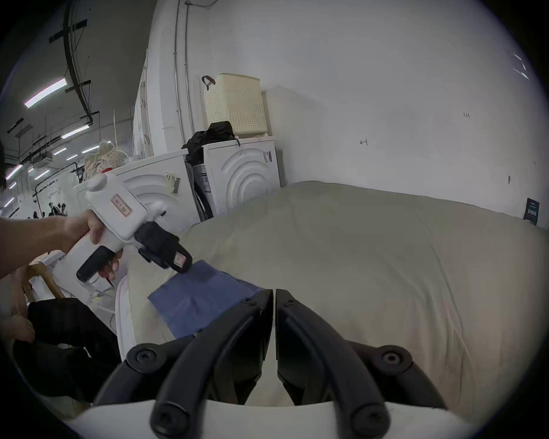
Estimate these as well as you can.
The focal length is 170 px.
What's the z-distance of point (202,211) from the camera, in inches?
Point (202,211) sits about 33.8 in away.

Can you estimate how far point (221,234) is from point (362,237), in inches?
roughly 17.1 in

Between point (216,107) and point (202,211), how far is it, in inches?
27.2 in

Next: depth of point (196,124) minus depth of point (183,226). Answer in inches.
By about 27.6 in.

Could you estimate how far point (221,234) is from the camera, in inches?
It's 21.4 in away.

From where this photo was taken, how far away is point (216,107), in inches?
Roughly 35.5 in from the viewpoint.

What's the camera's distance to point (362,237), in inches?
16.2 in from the camera.

